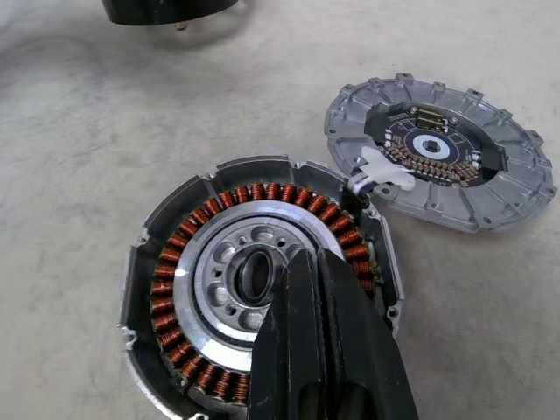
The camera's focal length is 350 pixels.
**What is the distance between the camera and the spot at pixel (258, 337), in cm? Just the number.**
7

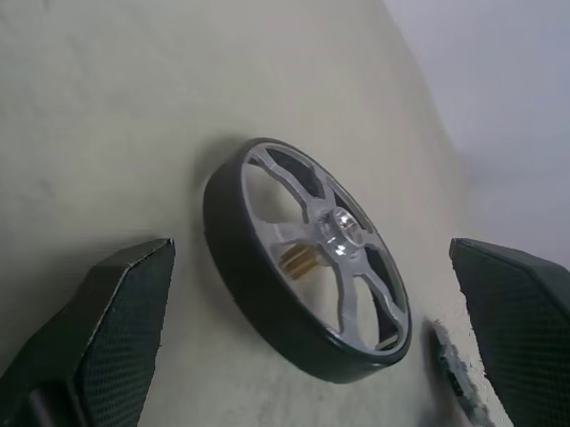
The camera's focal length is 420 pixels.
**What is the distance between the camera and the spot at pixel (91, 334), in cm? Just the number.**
6

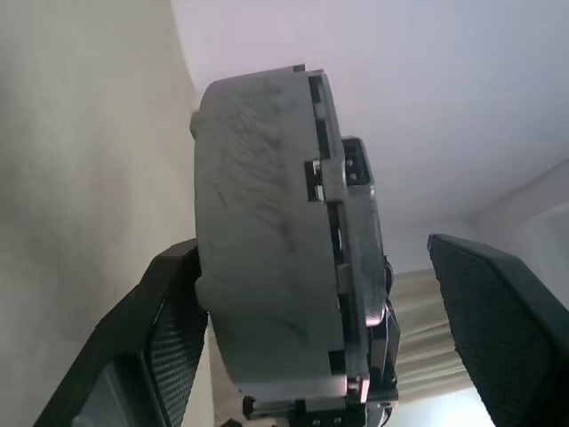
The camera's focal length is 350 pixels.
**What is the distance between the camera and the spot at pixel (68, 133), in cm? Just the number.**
20

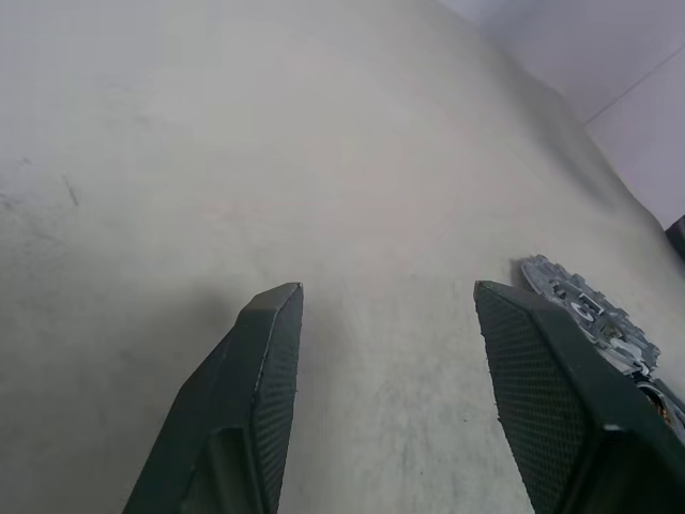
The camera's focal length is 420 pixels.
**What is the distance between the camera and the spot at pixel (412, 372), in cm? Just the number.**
14

